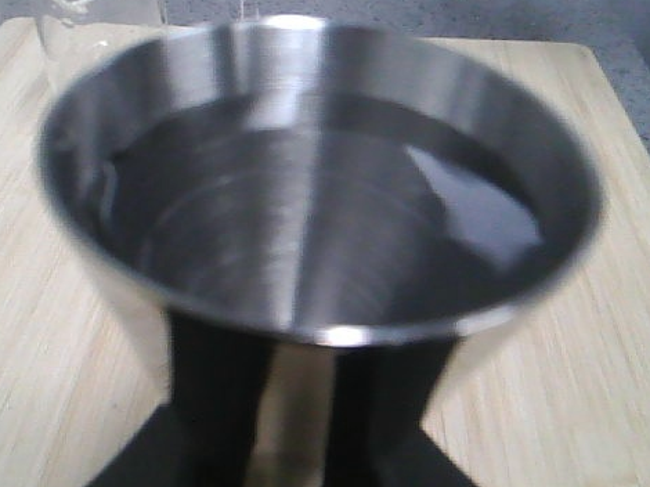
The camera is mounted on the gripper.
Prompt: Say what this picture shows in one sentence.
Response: A shiny metal cup containing clear liquid stands on a light wooden board, with part of a clear, glass-like object behind it at the upper left and dark shapes at the bottom edge.

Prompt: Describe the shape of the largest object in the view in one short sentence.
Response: It is round and open at the top, with sides that narrow toward the bottom.

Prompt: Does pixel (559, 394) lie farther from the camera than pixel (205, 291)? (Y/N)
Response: Y

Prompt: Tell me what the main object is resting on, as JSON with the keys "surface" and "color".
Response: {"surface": "wooden board", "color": "light tan"}

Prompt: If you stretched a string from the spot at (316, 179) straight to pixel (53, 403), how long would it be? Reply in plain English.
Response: Around 4.1 in, point to point.

